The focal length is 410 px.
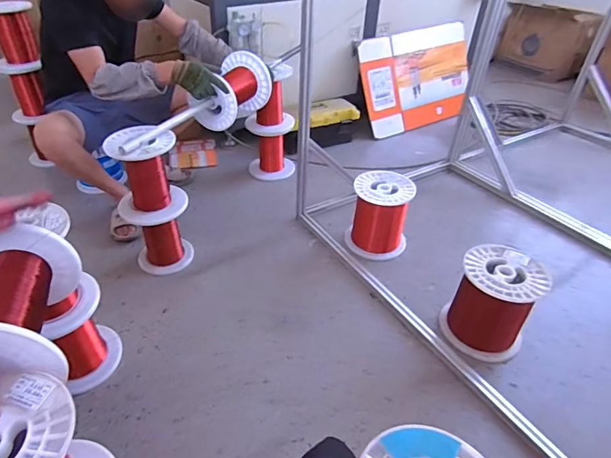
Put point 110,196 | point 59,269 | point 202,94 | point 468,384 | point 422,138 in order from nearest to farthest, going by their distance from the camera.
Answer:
point 59,269 < point 468,384 < point 202,94 < point 110,196 < point 422,138

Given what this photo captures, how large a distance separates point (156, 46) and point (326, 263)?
56.46 inches

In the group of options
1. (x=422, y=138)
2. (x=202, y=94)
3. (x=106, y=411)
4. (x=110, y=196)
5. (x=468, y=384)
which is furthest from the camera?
(x=422, y=138)

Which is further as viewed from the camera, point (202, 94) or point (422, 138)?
point (422, 138)

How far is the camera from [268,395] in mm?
1001

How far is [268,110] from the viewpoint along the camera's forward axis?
1.664 m

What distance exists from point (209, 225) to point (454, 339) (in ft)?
2.944

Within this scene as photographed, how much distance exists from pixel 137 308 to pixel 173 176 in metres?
0.707

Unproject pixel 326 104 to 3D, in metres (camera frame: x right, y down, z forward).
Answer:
(0.095, -0.608, 2.006)

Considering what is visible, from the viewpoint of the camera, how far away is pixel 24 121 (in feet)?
5.500

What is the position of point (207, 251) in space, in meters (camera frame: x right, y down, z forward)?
(-0.344, 0.081, 1.387)

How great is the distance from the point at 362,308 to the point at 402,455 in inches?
28.76

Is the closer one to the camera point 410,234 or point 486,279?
point 486,279

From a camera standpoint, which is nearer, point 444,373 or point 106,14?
point 444,373

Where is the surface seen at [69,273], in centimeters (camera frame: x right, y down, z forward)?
(-43.3, 8.2, 70.5)

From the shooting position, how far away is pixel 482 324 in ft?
3.668

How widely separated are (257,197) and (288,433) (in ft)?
3.178

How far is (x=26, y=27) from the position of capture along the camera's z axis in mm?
1510

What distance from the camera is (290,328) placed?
3.809 feet

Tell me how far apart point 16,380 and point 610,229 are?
1.912 metres

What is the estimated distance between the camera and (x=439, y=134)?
206.5 centimetres

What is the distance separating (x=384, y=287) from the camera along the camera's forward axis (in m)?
1.300

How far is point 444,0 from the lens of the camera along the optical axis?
2073mm
